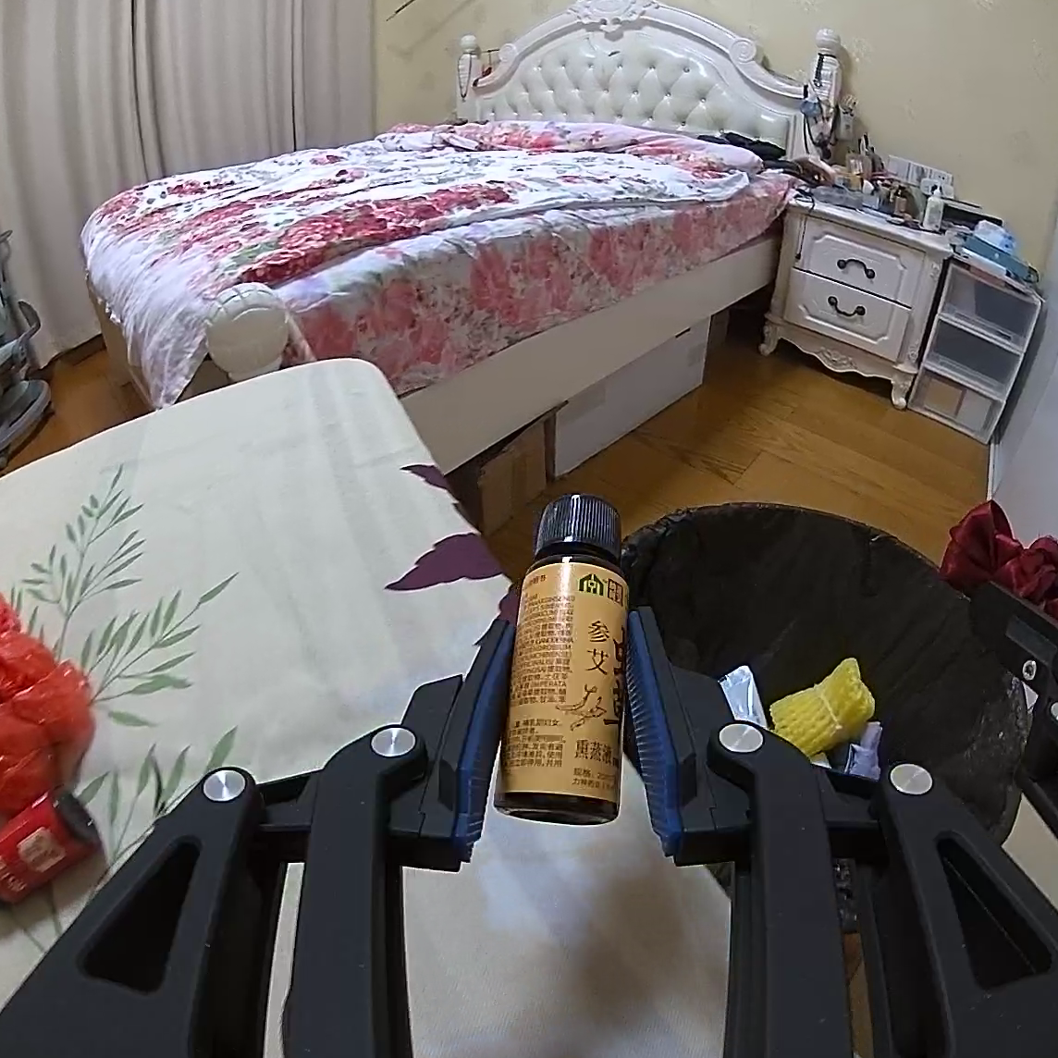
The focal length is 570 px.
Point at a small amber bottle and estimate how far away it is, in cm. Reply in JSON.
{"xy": [564, 720], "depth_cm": 9.5}
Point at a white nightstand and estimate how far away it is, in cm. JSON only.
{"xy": [857, 278], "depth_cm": 146.0}
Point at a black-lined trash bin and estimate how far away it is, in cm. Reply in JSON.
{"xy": [785, 591], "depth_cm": 35.6}
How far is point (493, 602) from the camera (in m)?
0.214
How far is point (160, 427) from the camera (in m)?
0.297
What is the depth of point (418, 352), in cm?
72.9
